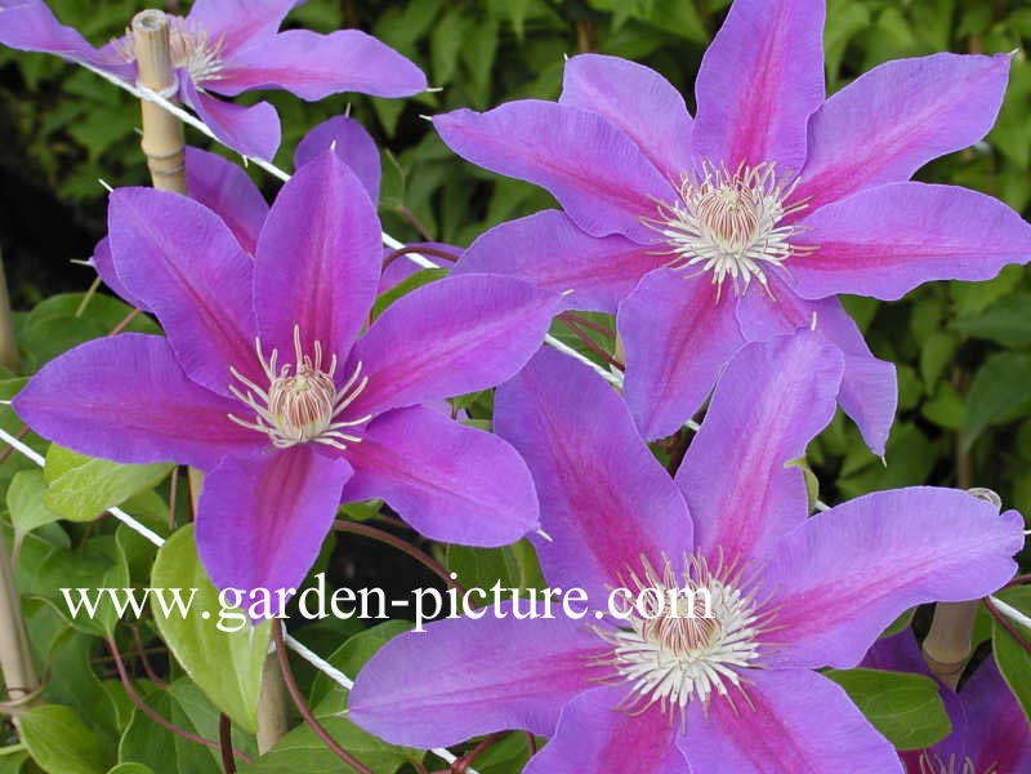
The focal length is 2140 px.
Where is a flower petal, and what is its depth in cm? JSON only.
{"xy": [882, 569], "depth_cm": 54.3}
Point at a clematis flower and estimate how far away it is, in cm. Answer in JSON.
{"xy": [297, 378], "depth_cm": 56.2}
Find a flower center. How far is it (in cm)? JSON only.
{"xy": [684, 635], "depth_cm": 55.3}
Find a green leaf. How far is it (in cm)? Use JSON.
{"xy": [205, 636], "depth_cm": 55.5}
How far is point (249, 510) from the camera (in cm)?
53.1
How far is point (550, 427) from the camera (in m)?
0.552
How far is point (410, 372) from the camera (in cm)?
56.6
